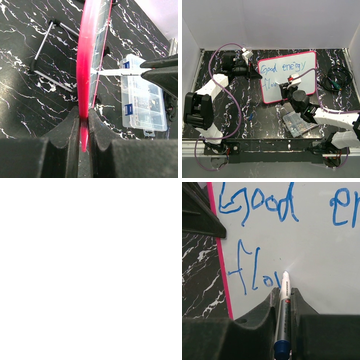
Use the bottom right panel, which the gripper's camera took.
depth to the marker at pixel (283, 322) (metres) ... 0.103
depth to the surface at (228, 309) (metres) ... 0.259
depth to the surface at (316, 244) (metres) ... 0.182
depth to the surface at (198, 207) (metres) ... 0.197
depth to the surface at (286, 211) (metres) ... 0.179
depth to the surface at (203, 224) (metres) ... 0.204
